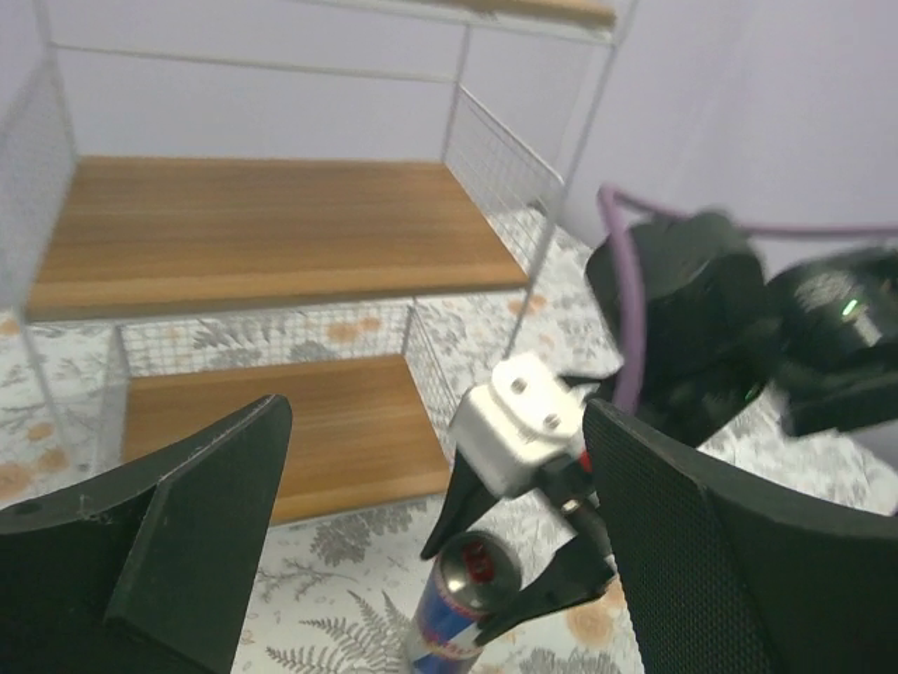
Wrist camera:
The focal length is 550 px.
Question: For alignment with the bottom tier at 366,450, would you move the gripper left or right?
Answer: Left.

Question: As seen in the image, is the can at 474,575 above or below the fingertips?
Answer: Below.

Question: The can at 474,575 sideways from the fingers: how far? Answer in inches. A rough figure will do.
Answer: Right 1 in.

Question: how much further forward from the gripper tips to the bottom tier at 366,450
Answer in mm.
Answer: 181 mm.

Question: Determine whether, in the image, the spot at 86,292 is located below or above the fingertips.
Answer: Above.

